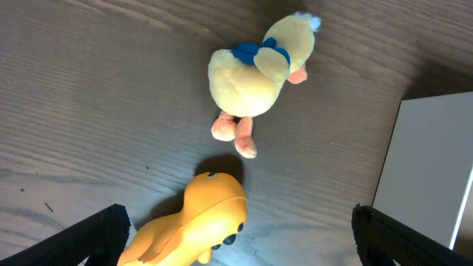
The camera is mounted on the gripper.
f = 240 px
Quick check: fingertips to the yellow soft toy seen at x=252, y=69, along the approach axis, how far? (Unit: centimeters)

13.9 cm

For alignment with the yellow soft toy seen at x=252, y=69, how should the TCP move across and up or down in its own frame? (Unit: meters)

right by 0.012 m, up by 0.031 m

